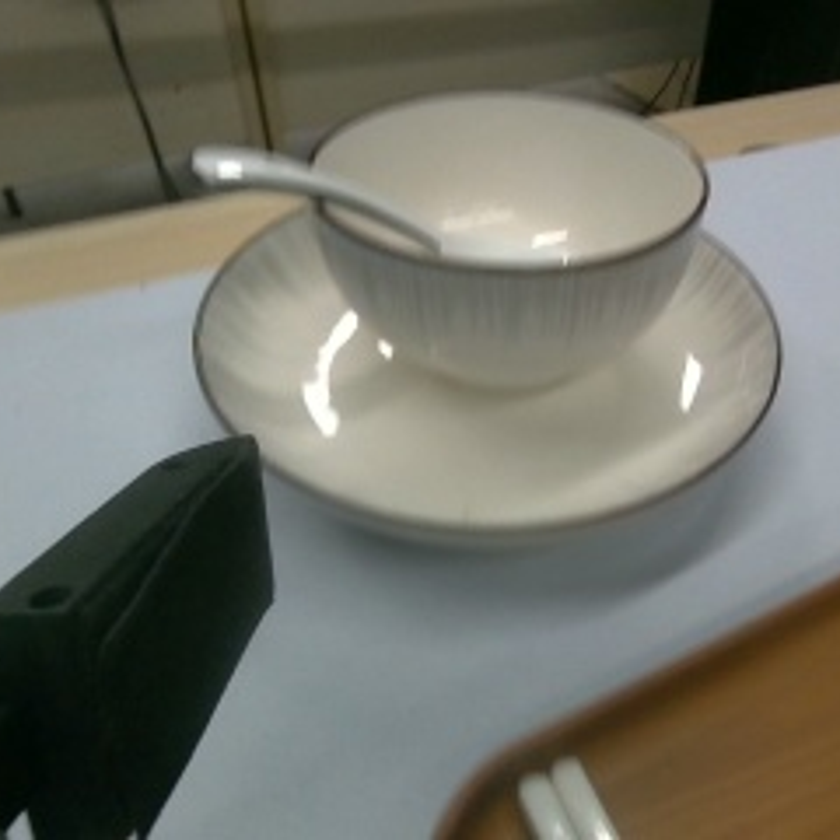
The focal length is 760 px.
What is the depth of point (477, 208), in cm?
26.7
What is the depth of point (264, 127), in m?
1.368
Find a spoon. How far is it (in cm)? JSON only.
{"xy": [225, 166], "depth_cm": 18.6}
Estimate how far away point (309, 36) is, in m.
1.325
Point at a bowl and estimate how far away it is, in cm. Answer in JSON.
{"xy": [558, 187], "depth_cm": 26.5}
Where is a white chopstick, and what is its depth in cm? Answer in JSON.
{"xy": [572, 803], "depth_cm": 15.6}
